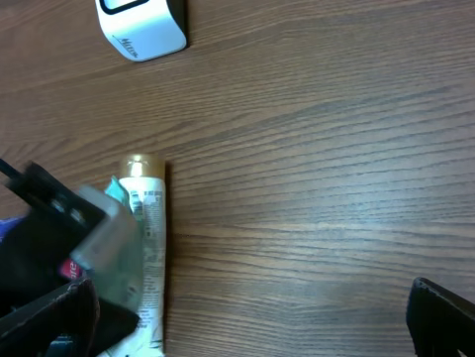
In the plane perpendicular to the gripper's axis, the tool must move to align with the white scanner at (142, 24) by 4.8 in to the left and 3.1 in up.
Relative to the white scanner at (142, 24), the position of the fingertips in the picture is lower.
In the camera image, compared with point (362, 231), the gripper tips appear lower.
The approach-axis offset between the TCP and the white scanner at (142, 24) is 12.6 in.
